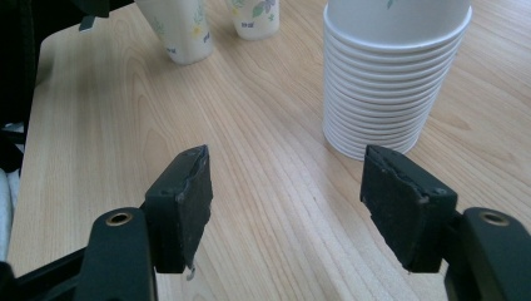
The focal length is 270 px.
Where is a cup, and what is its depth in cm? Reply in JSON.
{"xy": [254, 14], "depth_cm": 29.5}
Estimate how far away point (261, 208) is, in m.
0.19
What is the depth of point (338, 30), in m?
0.14
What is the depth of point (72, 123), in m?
0.29
